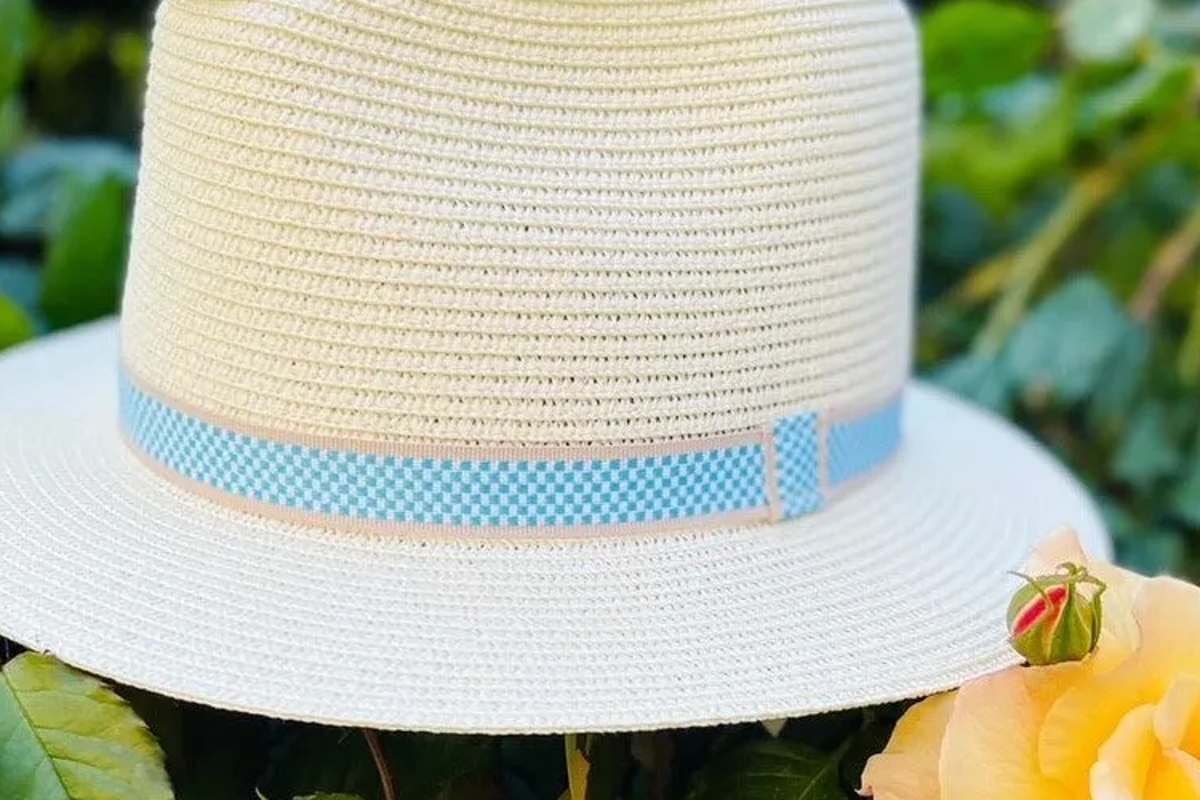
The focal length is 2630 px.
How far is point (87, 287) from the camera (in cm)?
79.7
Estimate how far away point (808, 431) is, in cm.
63.4
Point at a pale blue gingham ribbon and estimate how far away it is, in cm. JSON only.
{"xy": [520, 484], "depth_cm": 60.0}
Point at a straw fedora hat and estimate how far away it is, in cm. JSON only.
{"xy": [496, 360], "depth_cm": 59.0}
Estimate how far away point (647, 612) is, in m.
0.58
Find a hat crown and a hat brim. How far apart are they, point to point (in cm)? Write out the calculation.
Hat crown: at (528, 192), depth ~ 58.5 cm
Hat brim: at (445, 608), depth ~ 57.8 cm
Gap across the image ~ 9.4 cm
Depth gap = 58.5 - 57.8 = 0.7 cm
Straight-line distance = sqrt(gap across the image**2 + depth gap**2) = sqrt(9.4**2 + 0.7**2) = 9.4 cm
